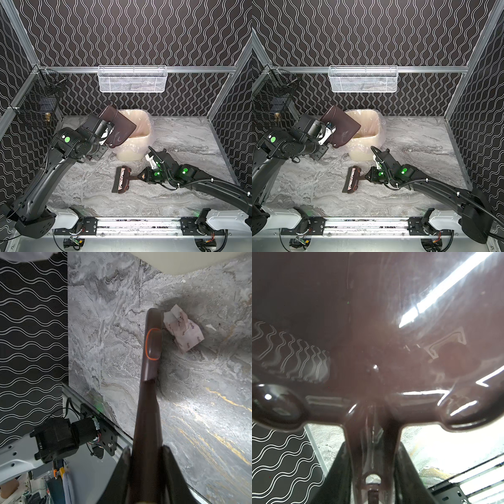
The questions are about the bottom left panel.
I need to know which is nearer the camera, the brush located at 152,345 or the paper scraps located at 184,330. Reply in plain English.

The brush sits closer.

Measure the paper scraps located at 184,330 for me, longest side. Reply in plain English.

I'd guess 0.070 meters.

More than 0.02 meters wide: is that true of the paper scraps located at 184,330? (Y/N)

Y

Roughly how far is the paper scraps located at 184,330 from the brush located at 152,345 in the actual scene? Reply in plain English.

Close to 0.083 meters.

